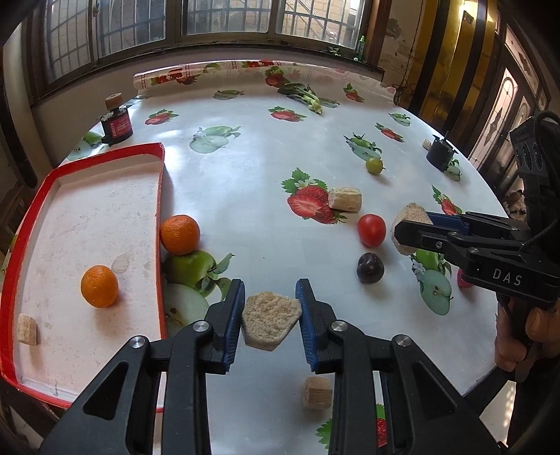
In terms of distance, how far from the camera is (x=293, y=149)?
0.312 m

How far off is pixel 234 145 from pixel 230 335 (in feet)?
0.933

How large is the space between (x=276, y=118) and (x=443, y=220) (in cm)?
34.8

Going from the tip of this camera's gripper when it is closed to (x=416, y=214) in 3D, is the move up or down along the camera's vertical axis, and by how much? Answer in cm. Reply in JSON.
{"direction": "up", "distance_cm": 4.7}

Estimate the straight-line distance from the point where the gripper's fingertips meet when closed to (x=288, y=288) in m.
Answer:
0.050

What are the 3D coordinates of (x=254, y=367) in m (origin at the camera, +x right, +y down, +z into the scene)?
(-0.010, 0.100, 0.133)

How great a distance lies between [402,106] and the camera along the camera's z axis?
1.193m

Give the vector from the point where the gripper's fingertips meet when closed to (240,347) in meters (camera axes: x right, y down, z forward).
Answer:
(-0.021, 0.052, 0.011)

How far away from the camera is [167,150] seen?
291 mm

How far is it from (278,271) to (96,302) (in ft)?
0.517

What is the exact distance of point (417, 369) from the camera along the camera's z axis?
50 mm

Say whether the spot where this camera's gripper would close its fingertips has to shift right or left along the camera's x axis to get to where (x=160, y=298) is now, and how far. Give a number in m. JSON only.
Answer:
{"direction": "left", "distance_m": 0.076}

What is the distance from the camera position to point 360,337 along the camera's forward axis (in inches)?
2.77

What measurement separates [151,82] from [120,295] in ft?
1.787

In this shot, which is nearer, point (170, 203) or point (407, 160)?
point (170, 203)

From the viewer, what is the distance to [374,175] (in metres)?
0.298

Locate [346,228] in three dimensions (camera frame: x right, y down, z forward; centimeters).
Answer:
(8.3, -0.1, 22.3)

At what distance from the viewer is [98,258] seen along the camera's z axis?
16.3cm

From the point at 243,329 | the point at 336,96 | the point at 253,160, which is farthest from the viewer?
the point at 336,96

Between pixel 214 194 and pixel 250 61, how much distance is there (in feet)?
1.528

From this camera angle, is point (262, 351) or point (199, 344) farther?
point (262, 351)

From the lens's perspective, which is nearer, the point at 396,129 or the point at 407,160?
the point at 407,160

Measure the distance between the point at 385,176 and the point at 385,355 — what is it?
1.011 feet

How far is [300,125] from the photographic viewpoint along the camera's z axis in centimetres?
37.6

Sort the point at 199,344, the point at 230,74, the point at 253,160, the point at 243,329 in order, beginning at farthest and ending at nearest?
1. the point at 230,74
2. the point at 253,160
3. the point at 243,329
4. the point at 199,344

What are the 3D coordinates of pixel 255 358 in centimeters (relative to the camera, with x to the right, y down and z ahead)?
(-1.0, 9.4, 13.7)

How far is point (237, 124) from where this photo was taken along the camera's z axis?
354 millimetres
